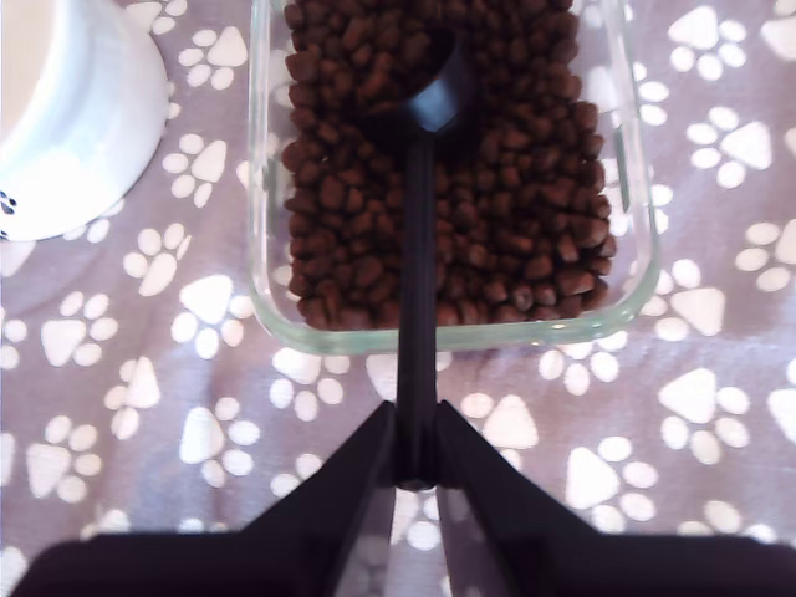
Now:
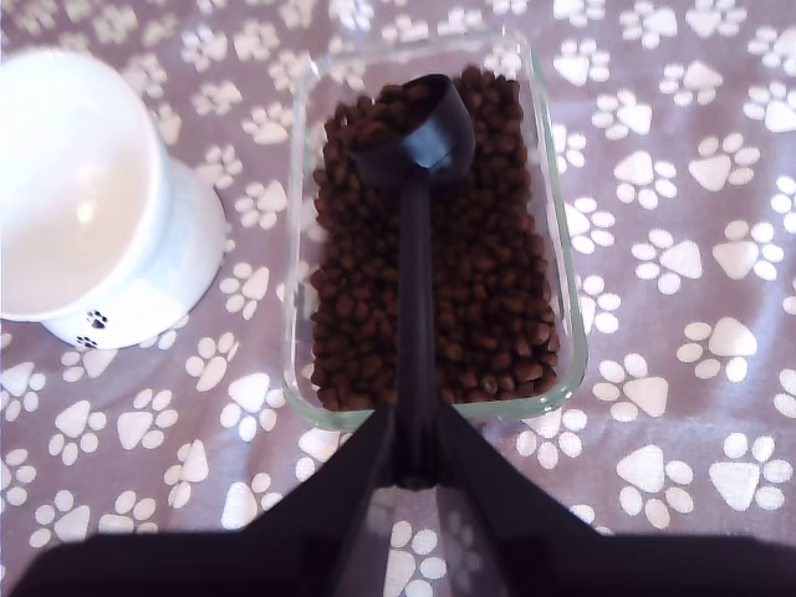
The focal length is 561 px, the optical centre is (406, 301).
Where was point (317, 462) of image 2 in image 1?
[296, 383]
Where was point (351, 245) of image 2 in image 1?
[335, 111]
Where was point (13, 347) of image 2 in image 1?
out of view
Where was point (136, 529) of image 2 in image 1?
[74, 461]
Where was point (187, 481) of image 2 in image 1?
[133, 407]
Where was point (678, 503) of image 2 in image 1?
[730, 435]
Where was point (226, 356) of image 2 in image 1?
[176, 253]
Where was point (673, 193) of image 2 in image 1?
[740, 61]
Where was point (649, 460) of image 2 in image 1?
[699, 386]
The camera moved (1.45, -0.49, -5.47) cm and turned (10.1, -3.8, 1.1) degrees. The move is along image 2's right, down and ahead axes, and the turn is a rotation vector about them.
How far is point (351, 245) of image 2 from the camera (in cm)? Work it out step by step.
In image 1: (335, 111)
Lens distortion: small
With the camera's turn undone = (335, 111) rotated by (-10.1, 3.8, -1.1) degrees = (372, 218)
Disparity in y = 218 - 245 = -27 px
Pixels from centre = 218 - 301 = -83 px
Depth = (focal length * move down - pixels from centre * move ahead) / disparity = (561 * (-0.49) - (-83) * (-5.47)) / (-27) = (-274.89 - 454.01) / (-27) = -728.9 / (-27) = 27.0 cm
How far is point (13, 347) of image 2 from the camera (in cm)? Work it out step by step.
In image 1: out of view, so can't triangulate
Depth ~ 32.1 cm
